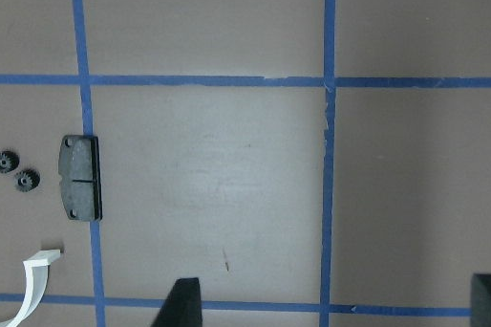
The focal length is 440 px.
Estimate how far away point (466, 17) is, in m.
0.411
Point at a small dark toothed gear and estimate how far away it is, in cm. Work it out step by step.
Position in the image: (27, 179)
Opposite edges: (15, 180), (39, 180)
Apparent span = 39 - 15 = 24 px
Physical span ≈ 2.4 cm
Distance = focal length * physical span / apparent span = 440 * 2.4 / 24 = 44.0 cm
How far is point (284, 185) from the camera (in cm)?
44.6
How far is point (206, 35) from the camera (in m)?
0.423
